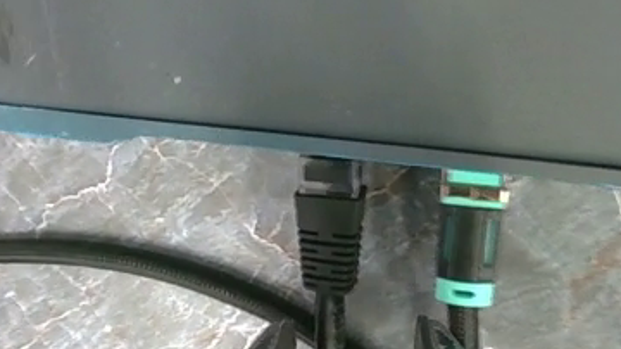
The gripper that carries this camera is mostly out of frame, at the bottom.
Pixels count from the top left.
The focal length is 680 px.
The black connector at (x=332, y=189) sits 5 in from the camera.
